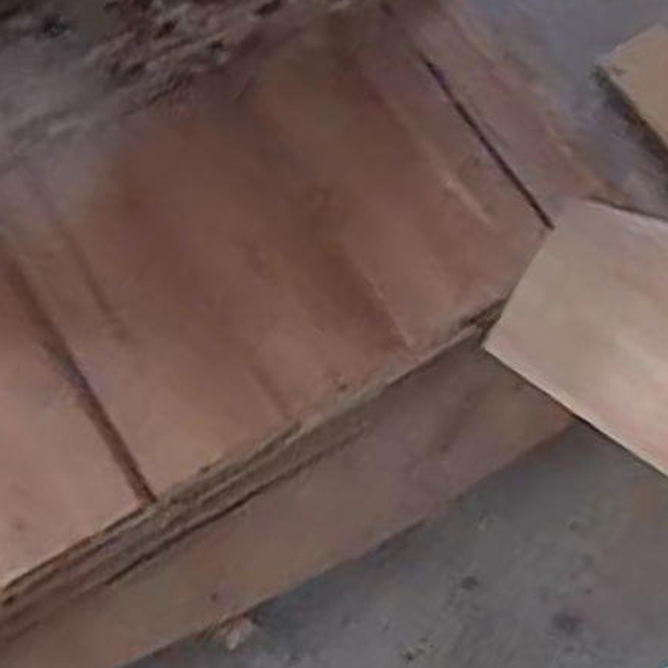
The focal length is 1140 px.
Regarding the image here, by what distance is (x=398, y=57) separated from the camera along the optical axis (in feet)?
5.187

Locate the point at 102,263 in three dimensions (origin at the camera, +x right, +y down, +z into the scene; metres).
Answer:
(-0.289, -0.087, 1.460)

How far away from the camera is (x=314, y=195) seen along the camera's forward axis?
151.0cm

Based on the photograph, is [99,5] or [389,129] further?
[389,129]

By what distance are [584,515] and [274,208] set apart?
22.74 inches

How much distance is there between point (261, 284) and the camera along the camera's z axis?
148.1cm

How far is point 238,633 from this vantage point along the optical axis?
1.472 meters

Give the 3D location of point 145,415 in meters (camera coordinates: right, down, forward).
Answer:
(-0.235, 0.102, 1.444)

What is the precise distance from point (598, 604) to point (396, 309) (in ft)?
1.577

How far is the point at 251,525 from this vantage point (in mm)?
1479

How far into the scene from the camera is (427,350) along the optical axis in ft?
4.906

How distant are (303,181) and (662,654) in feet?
2.588

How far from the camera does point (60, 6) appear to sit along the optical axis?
1.373 metres

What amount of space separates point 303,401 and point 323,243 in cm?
20.9

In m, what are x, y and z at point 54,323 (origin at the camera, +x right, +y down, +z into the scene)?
(-0.343, -0.012, 1.440)

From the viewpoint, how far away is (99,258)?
1.460 meters

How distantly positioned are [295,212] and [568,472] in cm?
49.8

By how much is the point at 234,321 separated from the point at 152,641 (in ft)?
1.359

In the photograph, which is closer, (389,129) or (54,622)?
(54,622)

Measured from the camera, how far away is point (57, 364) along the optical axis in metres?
1.440
